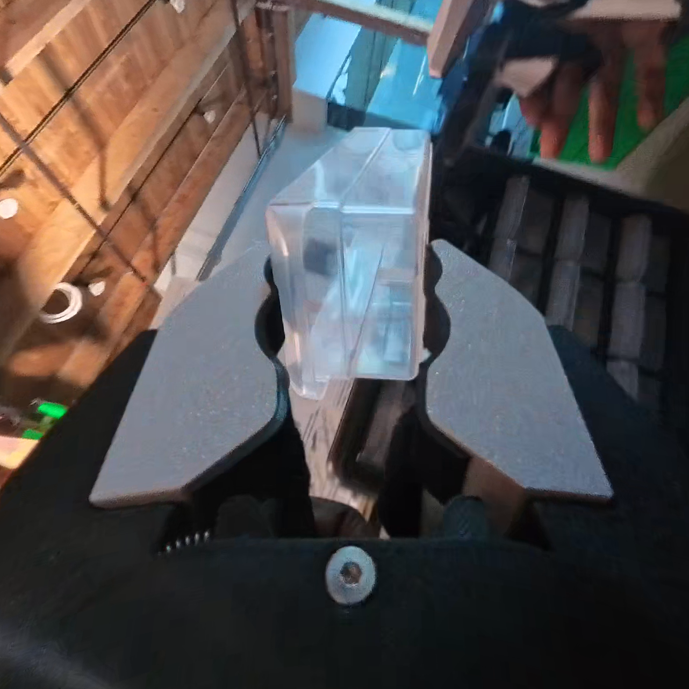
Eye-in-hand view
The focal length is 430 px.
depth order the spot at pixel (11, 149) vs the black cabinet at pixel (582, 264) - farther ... the spot at pixel (11, 149)
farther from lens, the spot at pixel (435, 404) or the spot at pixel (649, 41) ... the spot at pixel (649, 41)
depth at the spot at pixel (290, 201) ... 10.8 cm
